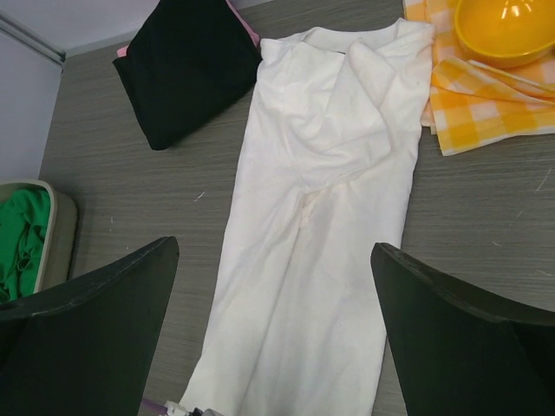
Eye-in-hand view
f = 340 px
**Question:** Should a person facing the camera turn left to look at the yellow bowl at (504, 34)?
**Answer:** yes

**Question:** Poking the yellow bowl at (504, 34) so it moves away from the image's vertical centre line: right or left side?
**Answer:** left

